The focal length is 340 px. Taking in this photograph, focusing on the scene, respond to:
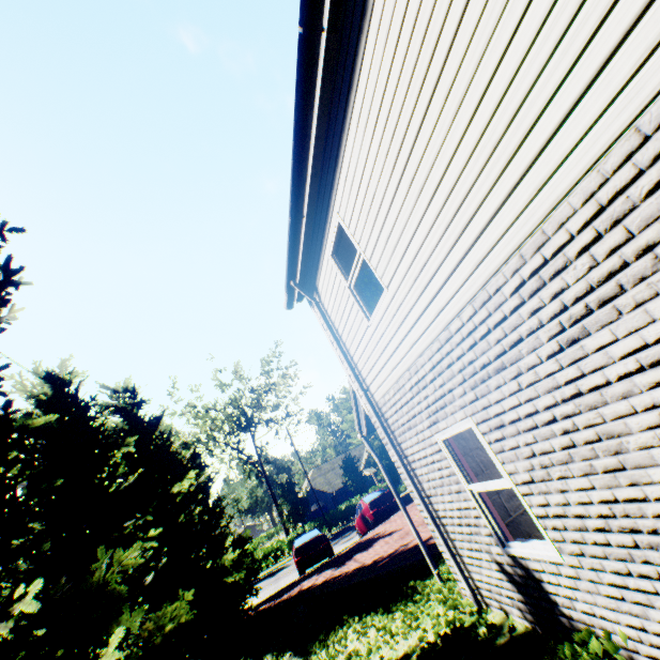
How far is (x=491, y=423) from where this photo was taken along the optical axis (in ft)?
12.3

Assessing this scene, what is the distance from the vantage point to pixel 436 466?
5.18 meters

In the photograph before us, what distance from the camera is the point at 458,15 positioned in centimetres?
258

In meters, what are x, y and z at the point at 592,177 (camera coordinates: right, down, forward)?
(1.63, -0.95, 2.15)

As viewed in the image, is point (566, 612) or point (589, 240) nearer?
point (589, 240)

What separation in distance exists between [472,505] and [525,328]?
2.93 meters

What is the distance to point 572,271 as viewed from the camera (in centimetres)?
244

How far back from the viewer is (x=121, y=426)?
13544 millimetres

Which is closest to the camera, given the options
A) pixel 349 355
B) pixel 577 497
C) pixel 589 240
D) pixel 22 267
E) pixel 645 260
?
pixel 645 260

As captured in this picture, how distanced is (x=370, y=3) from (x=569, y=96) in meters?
2.35

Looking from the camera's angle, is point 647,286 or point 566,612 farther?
point 566,612

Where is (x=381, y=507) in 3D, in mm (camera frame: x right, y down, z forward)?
(2574, 8920, 17153)

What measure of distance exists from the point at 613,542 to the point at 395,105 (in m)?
4.43

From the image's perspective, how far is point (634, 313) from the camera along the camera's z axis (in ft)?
7.18

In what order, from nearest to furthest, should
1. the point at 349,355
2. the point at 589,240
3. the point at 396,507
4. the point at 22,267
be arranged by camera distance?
the point at 589,240 → the point at 22,267 → the point at 349,355 → the point at 396,507

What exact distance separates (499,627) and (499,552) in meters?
1.16

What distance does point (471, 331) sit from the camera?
3.56 m

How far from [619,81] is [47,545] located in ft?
21.9

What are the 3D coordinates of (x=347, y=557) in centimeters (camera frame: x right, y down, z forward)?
(63, 843, 1261)

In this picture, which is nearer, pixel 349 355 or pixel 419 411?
pixel 419 411

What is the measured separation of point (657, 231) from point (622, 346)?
76 cm

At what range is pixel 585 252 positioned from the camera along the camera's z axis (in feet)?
7.64

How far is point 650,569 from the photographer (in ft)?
8.70
